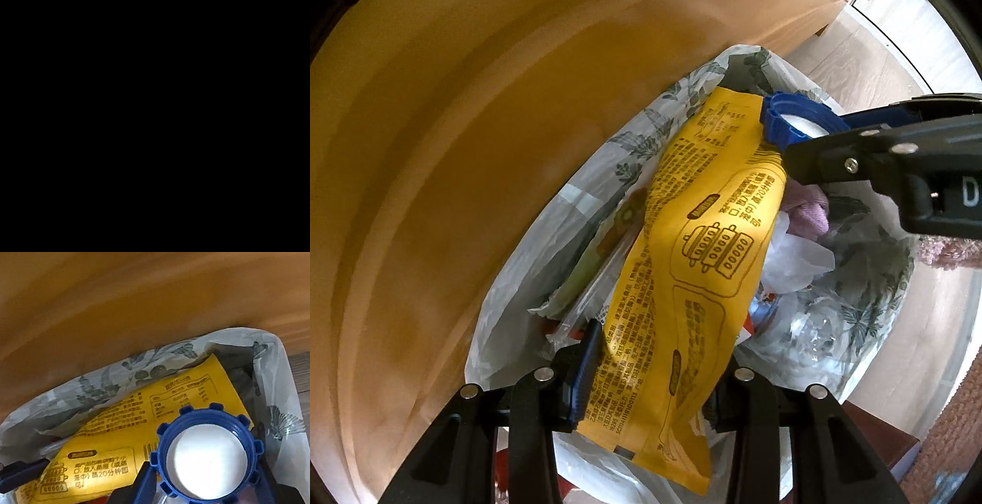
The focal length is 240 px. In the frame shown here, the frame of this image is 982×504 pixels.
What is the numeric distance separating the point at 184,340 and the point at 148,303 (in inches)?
1.75

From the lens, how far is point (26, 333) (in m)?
0.100

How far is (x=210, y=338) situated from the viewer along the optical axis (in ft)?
0.425

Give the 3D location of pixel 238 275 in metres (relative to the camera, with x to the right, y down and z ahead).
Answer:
(0.031, -0.042, 0.088)

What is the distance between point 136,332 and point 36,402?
0.348ft

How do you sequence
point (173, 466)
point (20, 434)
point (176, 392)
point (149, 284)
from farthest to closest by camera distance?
point (20, 434) > point (176, 392) > point (173, 466) > point (149, 284)

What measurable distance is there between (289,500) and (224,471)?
39 mm

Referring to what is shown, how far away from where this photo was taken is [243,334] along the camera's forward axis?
124mm

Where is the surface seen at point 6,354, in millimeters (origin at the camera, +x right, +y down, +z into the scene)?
(-79, -14, 112)

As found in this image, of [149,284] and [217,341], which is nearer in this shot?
[149,284]

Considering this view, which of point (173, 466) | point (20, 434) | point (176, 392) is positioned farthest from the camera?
point (20, 434)

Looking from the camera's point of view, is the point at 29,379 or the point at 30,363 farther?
the point at 29,379

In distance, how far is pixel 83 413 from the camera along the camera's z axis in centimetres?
18.2

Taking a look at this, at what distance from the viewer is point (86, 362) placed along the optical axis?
0.146m

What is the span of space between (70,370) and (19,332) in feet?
0.187

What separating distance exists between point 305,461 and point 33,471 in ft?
0.555

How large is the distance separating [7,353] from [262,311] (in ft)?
0.447

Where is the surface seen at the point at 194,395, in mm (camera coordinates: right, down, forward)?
(22, 9, 132)

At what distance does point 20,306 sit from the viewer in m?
0.083

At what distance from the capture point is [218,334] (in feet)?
0.419

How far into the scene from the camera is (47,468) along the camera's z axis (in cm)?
14.9

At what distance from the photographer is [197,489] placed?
0.106 meters

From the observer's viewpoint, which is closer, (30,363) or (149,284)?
(149,284)
